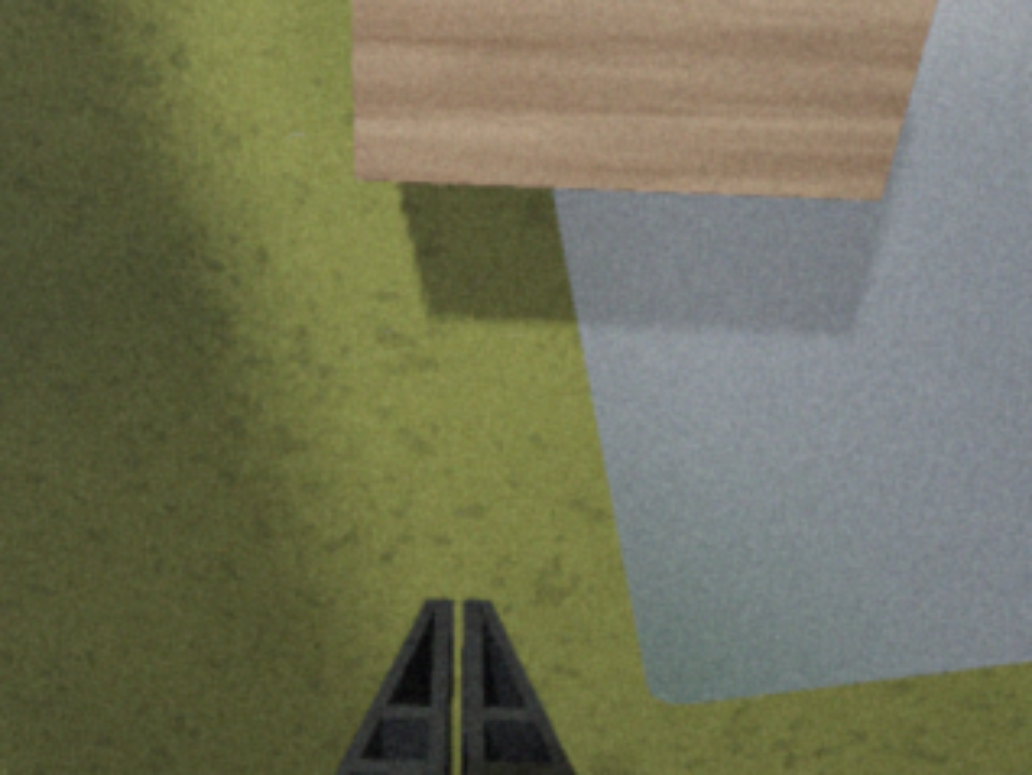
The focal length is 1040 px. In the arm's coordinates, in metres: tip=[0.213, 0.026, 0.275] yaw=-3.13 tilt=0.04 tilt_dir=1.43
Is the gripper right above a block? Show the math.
Block: at (637, 24)
Going straight down, the gripper lands at: (467, 147)
Error right in the image ≈ 0.035 m
Error up in the image ≈ 0.050 m
Image right, in the arm's axes = (cos(yaw), sin(yaw)) = (cos(-3.13), sin(-3.13)) = (-1.000, -0.012)
Image up, in the arm's axes = (-sin(yaw), cos(yaw)) = (0.012, -1.000)
Move = error right · image right + error up · image up = 0.035 · (-1.000, -0.012) + 0.050 · (0.012, -1.000) = (-0.034, -0.050) m
Goal = tip + move = (0.213, 0.026) + (-0.034, -0.050) = (0.179, -0.024) m
Distance to move = √((-0.034)² + (-0.050)²) = 0.060 m
Lined up (within 0.02 m)? 0.060 ≥ 0.02, so no
